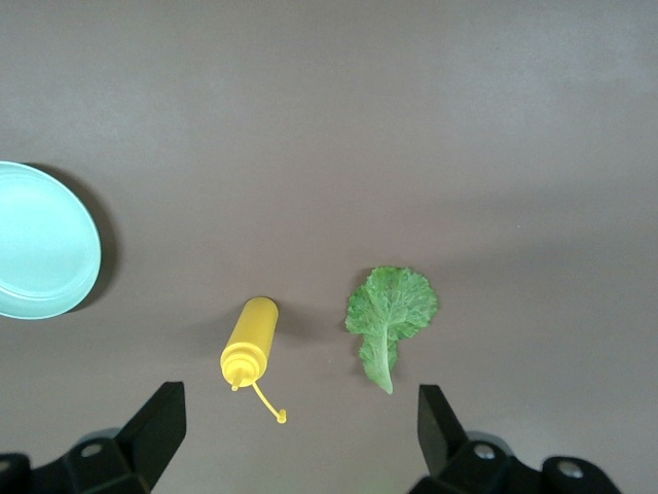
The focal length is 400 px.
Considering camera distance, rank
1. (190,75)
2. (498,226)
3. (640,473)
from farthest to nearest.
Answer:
(640,473) > (498,226) > (190,75)

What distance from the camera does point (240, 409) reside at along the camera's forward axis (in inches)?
22.72

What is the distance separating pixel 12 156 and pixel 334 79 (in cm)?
40.0

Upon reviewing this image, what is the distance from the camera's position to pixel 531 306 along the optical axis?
550mm

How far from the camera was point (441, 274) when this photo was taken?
0.534 meters

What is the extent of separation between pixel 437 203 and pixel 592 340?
31.1 centimetres

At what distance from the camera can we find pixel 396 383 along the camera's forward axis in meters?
0.575

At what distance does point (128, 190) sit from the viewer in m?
0.492

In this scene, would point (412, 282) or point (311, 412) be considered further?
point (311, 412)

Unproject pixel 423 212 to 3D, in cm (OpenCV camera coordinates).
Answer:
(11.7, -4.6, 51.1)

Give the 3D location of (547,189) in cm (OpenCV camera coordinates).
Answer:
(27.8, -7.6, 50.8)

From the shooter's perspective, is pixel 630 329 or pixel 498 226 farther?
pixel 630 329

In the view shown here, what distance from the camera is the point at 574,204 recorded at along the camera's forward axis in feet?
1.688

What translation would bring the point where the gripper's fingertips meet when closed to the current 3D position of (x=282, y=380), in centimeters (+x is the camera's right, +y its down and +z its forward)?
(-6.0, 12.8, 40.4)

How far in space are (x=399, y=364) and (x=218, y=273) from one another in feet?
0.928

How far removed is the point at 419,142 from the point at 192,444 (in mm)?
537

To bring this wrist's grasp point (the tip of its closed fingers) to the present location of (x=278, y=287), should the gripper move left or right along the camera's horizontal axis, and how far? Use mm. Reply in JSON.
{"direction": "left", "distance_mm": 60}

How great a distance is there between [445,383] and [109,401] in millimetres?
487

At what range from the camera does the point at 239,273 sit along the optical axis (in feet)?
1.719

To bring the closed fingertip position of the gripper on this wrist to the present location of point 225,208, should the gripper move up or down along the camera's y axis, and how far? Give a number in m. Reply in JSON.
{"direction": "up", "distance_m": 0.111}

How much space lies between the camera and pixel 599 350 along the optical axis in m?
0.571

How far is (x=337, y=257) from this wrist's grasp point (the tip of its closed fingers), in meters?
0.363

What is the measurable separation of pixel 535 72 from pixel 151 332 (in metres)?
0.592

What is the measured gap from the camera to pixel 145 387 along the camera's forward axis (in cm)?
56.3

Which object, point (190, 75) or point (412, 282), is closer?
point (190, 75)

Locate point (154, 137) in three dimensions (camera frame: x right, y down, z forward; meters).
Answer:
(-0.213, -0.134, 0.477)

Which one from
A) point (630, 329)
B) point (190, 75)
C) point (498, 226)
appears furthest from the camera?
point (630, 329)
